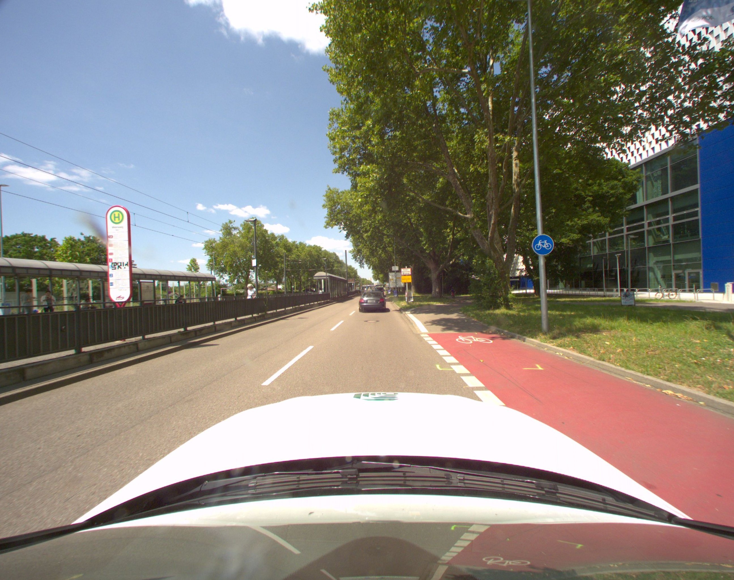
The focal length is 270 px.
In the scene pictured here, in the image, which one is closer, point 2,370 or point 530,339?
point 2,370

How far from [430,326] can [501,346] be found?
4.19 metres

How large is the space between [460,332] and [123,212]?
32.8ft

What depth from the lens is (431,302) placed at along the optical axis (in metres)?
26.1

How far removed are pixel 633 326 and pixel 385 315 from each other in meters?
11.0

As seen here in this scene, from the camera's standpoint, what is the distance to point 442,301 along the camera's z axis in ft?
92.2

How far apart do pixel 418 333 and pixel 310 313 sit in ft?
32.8

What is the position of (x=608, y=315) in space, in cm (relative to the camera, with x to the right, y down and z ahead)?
(919, 103, 1069)

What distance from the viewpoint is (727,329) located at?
6819 millimetres

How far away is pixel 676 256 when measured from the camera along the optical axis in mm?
36485

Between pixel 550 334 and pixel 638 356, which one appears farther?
pixel 550 334

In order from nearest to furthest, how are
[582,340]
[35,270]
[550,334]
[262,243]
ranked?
[582,340] < [550,334] < [35,270] < [262,243]

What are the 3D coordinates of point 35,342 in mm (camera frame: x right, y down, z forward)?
(-5715, 913, 4658)

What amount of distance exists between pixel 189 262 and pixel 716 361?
60890mm

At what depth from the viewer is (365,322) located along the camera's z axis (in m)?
12.7

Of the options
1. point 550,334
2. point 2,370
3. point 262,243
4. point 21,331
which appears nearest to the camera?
point 2,370

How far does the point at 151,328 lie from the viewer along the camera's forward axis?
6.99 metres

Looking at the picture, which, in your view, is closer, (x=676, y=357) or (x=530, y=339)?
(x=676, y=357)

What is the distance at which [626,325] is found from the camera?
7954mm

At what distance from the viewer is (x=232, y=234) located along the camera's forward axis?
2404 inches

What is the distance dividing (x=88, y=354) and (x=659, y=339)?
1169 cm

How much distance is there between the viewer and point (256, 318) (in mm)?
12467

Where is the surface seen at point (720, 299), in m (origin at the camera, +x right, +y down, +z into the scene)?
(25.63, 0.81, 20.22)
